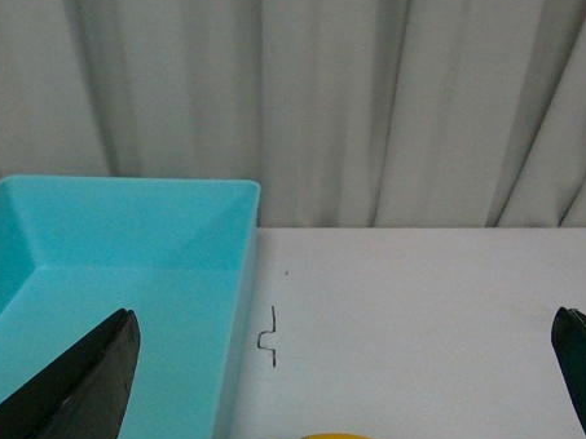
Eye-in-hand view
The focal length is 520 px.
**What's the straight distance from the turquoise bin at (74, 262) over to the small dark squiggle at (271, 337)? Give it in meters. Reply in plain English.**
My estimate is 0.222 meters.

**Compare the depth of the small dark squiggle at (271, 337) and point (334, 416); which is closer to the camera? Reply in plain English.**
Point (334, 416) is closer.

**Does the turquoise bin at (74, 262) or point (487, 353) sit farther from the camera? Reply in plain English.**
The turquoise bin at (74, 262) is more distant.

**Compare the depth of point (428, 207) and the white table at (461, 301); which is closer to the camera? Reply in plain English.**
The white table at (461, 301) is nearer.

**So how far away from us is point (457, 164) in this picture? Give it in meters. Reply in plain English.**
0.532 meters or so.

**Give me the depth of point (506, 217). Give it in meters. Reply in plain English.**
Depth: 0.585 meters.

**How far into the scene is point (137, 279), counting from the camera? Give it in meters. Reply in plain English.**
About 0.506 meters from the camera.

